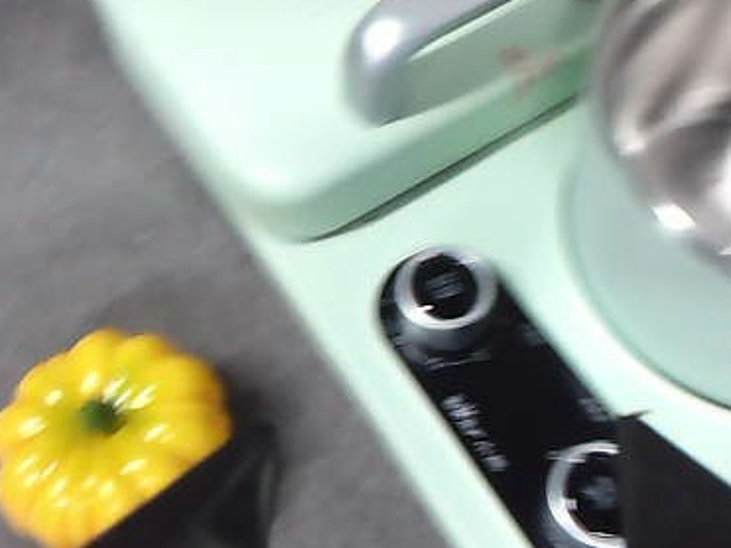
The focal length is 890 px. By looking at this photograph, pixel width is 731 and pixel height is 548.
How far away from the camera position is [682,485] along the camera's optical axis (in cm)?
9.7

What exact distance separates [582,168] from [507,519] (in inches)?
4.70

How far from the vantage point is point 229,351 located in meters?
0.38

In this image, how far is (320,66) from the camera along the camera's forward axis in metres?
0.34

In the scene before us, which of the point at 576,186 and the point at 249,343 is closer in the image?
the point at 576,186

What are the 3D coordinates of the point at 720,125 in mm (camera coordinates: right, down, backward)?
(136, -57, -330)

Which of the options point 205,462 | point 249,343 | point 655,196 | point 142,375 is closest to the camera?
point 205,462

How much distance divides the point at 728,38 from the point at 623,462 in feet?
0.80

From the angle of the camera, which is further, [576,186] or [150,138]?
[150,138]

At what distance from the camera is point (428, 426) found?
30.5 cm

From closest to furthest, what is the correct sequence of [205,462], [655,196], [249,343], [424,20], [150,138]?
[205,462] < [655,196] < [424,20] < [249,343] < [150,138]

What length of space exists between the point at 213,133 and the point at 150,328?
102 mm

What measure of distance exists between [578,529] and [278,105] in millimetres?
181

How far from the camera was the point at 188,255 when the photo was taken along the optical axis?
0.41m

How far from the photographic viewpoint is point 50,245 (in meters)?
0.41

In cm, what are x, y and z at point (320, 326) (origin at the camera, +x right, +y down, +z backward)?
(-1.6, 1.9, -32.6)

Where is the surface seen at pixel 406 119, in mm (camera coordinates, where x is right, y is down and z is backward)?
(15, -57, -326)

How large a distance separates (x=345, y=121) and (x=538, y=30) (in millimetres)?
84

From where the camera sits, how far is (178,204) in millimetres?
419

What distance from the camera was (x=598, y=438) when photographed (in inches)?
11.69

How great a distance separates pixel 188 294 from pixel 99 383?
0.259ft

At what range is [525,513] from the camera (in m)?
0.29

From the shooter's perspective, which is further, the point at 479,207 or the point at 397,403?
the point at 479,207
